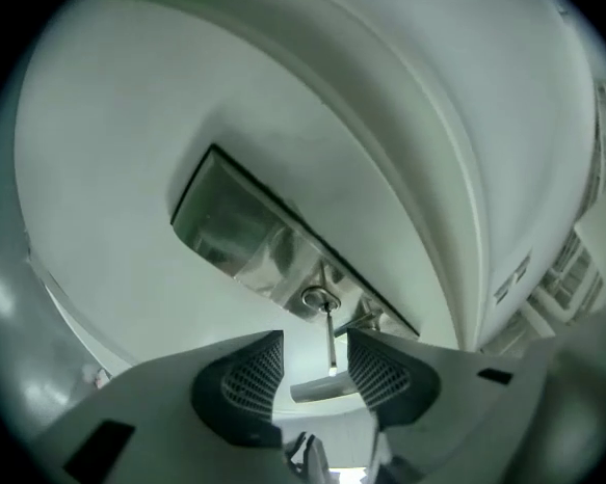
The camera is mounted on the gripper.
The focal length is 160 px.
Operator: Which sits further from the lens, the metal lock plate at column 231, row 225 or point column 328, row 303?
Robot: Point column 328, row 303.
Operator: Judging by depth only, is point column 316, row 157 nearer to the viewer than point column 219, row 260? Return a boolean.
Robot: True
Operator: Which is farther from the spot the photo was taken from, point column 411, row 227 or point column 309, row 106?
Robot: Point column 411, row 227.
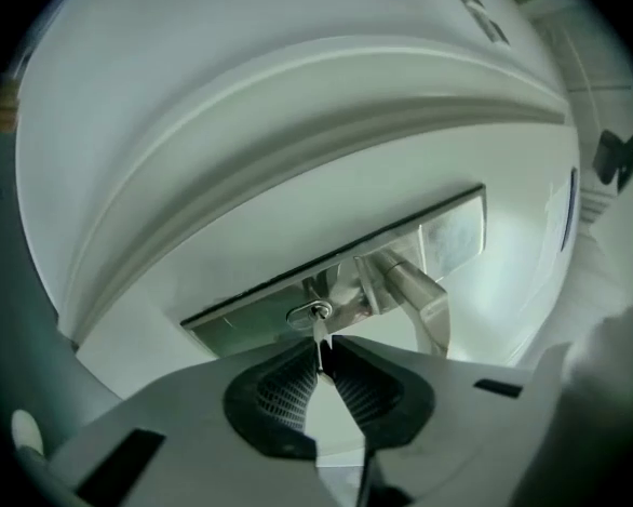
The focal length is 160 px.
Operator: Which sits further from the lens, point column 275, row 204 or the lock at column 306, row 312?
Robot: The lock at column 306, row 312.
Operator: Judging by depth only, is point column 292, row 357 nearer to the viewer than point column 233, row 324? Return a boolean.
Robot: True
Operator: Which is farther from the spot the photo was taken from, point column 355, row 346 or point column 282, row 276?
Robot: Point column 282, row 276.
